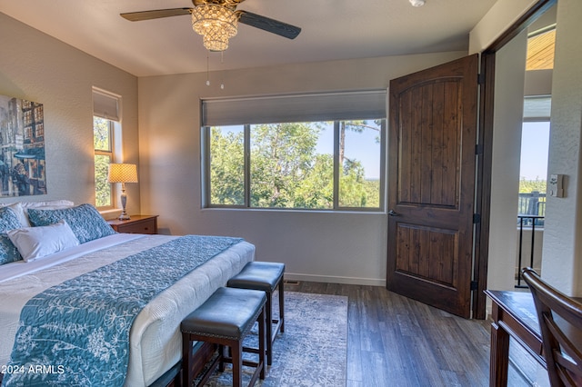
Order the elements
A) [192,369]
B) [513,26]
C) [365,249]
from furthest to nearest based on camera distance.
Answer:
[365,249]
[513,26]
[192,369]

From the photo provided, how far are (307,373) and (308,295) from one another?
1.30 metres

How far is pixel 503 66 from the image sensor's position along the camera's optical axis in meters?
2.59

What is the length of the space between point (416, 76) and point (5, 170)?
3981 mm

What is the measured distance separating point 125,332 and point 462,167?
286cm

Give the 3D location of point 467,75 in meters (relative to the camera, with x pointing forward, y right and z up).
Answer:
(2.64, 1.62, 1.08)

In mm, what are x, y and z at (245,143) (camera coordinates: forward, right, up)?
(3893, -607, 680)

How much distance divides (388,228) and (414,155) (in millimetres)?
889

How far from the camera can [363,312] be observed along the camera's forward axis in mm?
2830

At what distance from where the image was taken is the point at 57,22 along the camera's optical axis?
8.59 feet

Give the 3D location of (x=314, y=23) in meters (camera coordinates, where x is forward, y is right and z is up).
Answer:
(2.63, 0.21, 1.55)

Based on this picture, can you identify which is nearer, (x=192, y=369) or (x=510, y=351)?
(x=192, y=369)

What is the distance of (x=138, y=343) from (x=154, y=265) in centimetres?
70

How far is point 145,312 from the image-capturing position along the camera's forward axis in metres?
1.35

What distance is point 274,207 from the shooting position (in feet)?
12.8

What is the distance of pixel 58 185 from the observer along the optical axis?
9.86 ft

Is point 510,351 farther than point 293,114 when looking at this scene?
No

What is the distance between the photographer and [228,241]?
2.65m

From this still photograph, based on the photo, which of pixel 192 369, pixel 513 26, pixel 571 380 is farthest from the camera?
pixel 513 26

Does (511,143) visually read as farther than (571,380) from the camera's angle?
Yes

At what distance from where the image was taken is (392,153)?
3.28m

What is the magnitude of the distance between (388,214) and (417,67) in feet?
5.64

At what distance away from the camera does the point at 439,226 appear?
2.89 metres
